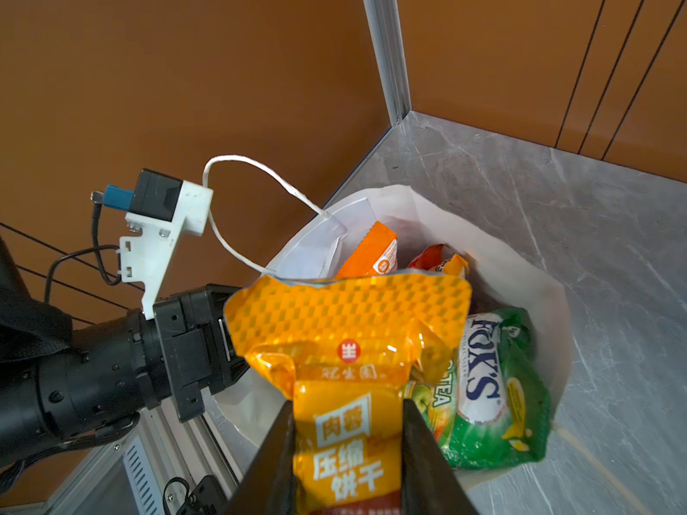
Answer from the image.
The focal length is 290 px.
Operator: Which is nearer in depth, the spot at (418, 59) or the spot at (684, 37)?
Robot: spot at (684, 37)
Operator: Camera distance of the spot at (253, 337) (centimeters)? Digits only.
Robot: 8.2
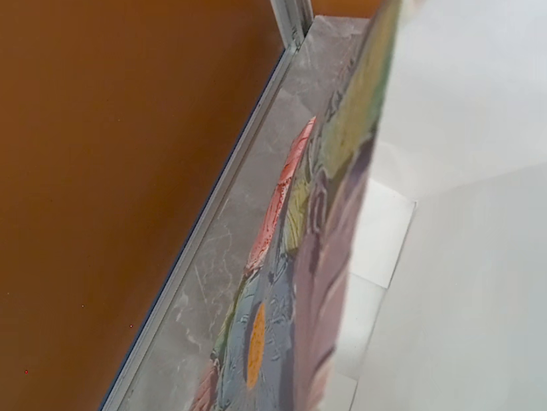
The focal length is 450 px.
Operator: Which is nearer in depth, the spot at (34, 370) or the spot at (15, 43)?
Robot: spot at (15, 43)
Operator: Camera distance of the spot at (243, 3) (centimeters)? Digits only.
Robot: 55.5
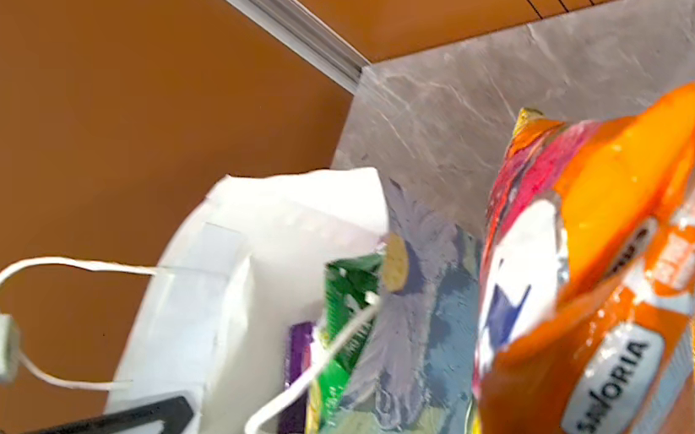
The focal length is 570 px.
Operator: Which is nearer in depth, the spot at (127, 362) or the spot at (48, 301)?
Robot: spot at (127, 362)
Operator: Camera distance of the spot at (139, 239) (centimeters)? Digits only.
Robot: 75.2
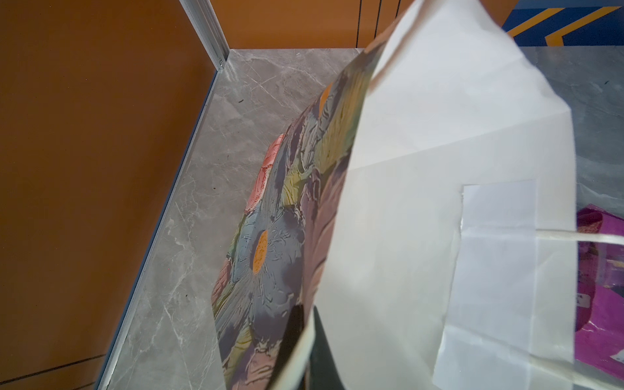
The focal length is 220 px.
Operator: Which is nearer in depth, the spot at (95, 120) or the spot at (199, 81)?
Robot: spot at (95, 120)
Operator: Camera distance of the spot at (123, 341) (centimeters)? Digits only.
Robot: 32.4
